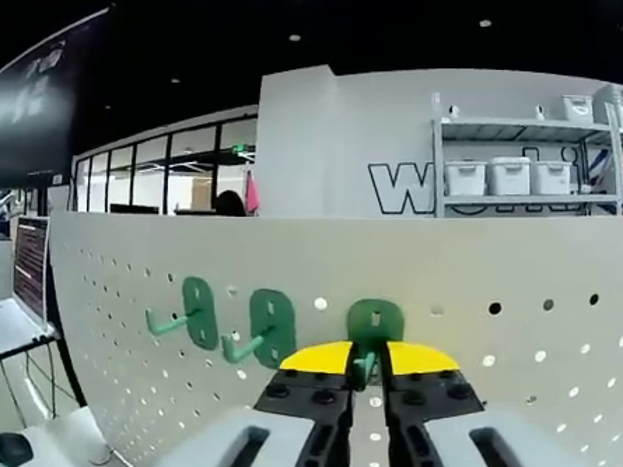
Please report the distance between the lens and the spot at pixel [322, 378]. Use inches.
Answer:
The spot at pixel [322, 378] sits about 3.2 in away.
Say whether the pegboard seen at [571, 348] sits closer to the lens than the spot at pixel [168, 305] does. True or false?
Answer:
True.
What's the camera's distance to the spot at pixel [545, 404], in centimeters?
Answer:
The depth is 9.6 cm.
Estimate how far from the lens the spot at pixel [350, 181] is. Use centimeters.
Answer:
267.0 cm from the camera.
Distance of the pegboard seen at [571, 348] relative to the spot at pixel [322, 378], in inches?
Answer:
~4.6 in
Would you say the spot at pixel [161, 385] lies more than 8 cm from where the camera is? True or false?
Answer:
True.
